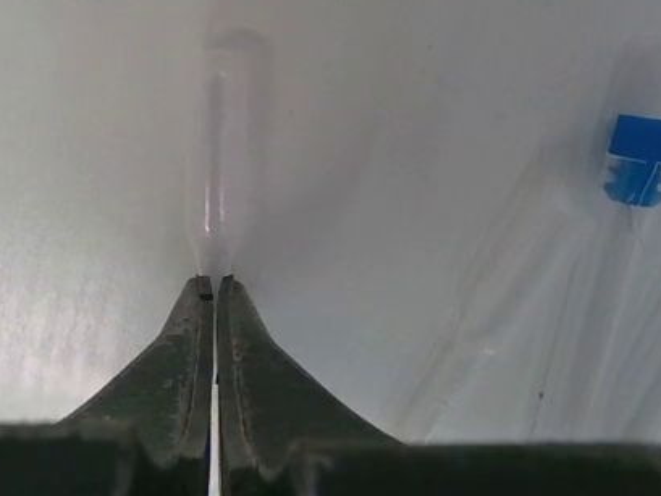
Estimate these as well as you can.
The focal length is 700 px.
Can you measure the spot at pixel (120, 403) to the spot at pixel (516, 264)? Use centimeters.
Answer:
10.0 centimeters.
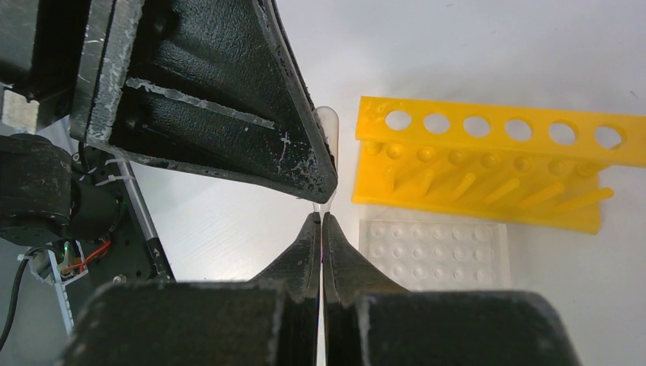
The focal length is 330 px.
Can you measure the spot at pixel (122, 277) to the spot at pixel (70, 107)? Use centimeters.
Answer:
34.0 centimeters.
